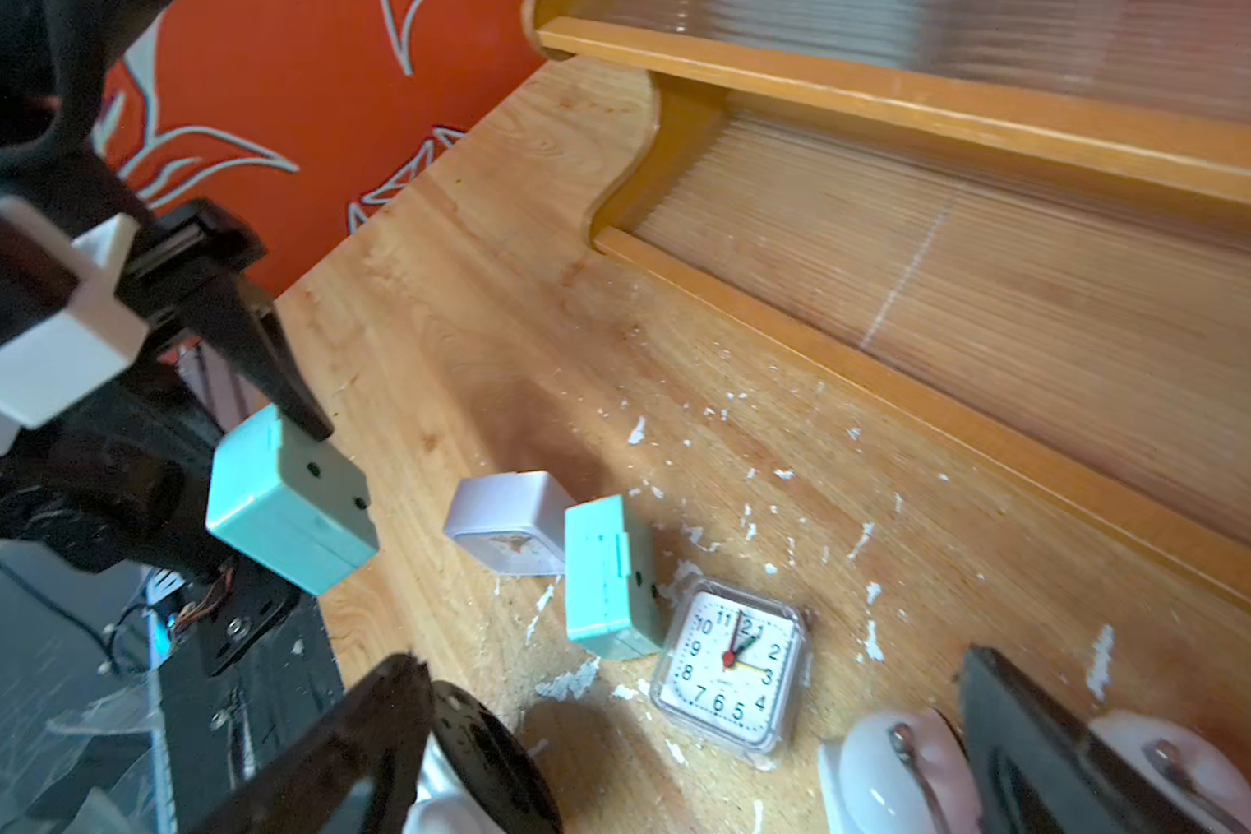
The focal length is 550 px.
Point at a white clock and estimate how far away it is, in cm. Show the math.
Location: (726, 685)
Edge pixels: (665, 644), (800, 689)
Span in pixels = √((800 − 665)² + (689 − 644)²) = 142 px
Real span ≈ 6.5 cm
Distance from the camera = focal length × real span / span in pixels = 550 × 6.5 / 142 = 25.2 cm
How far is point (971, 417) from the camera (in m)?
0.275
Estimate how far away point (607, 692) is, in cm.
29.0
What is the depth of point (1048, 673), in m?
0.234
